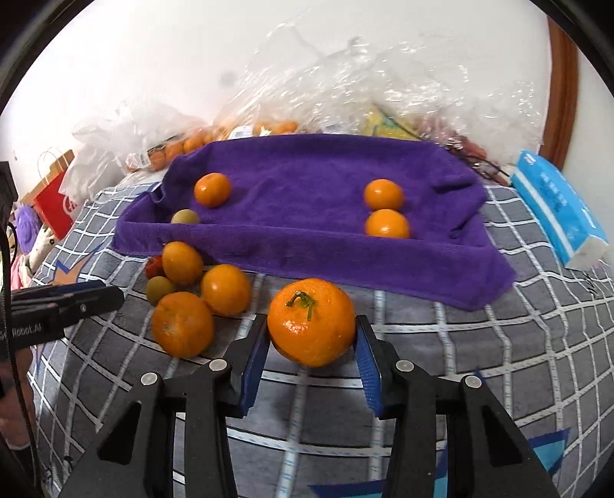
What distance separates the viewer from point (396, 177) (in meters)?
0.257

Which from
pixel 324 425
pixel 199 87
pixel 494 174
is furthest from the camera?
pixel 199 87

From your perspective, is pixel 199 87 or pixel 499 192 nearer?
pixel 499 192

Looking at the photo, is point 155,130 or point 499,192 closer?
point 499,192

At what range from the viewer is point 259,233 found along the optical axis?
155 millimetres

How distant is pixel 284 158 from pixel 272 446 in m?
0.315

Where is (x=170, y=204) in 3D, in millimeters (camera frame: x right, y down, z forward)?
(-162, -65, 232)

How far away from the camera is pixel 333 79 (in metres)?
0.296

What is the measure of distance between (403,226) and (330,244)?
0.056 m

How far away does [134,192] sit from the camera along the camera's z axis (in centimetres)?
30.1

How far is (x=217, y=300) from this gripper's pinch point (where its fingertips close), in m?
0.061

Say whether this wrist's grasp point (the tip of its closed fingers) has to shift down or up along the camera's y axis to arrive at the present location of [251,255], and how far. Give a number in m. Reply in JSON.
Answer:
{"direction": "up", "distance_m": 0.041}

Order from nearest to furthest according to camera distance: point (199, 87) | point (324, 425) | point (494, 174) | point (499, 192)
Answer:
point (324, 425), point (499, 192), point (494, 174), point (199, 87)

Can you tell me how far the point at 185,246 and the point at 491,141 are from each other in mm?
464

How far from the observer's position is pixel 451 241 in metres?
0.173

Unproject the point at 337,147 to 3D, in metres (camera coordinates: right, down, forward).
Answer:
(0.034, -0.150, 0.284)

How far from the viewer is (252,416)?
4.14 inches

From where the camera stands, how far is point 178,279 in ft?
0.519

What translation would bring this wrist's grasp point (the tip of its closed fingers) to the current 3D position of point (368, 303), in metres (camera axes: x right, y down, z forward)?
(0.037, -0.009, 0.023)

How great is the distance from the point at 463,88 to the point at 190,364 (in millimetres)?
531

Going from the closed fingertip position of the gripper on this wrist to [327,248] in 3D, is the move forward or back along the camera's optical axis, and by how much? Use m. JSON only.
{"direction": "forward", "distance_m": 0.020}

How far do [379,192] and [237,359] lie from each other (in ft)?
0.564

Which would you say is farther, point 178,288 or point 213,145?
point 213,145

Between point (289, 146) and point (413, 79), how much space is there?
0.688 ft

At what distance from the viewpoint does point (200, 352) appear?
0.124 metres

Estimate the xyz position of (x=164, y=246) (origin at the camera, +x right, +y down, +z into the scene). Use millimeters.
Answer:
(-130, -13, 181)

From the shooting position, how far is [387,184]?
193 mm
